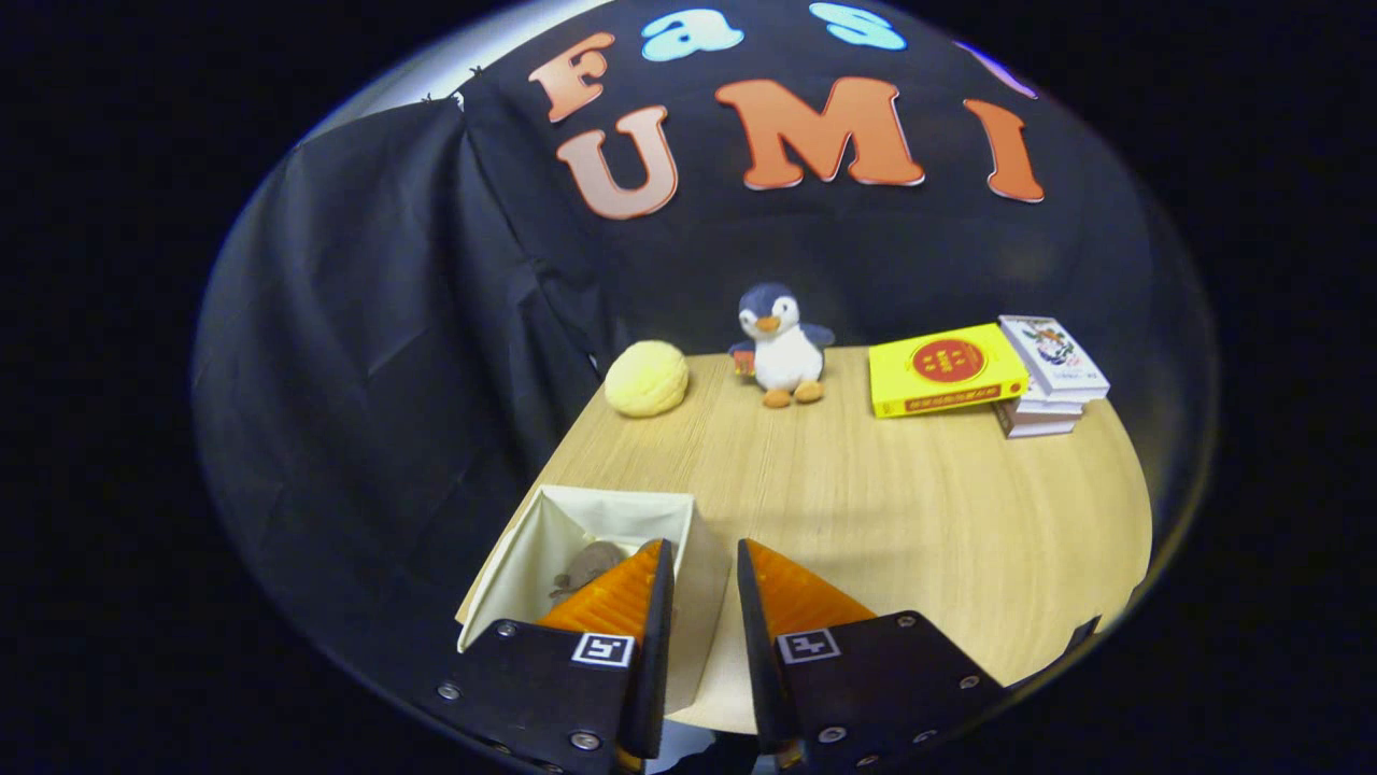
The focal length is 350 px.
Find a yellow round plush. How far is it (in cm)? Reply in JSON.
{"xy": [647, 379], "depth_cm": 64.0}
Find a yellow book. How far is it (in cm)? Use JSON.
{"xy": [946, 370], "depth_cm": 47.3}
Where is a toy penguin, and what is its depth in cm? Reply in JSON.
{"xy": [783, 346], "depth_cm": 58.6}
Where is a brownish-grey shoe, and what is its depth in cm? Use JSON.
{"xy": [588, 564], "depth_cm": 36.8}
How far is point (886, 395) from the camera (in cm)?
50.5
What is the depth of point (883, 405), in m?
0.505
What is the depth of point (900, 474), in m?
0.430
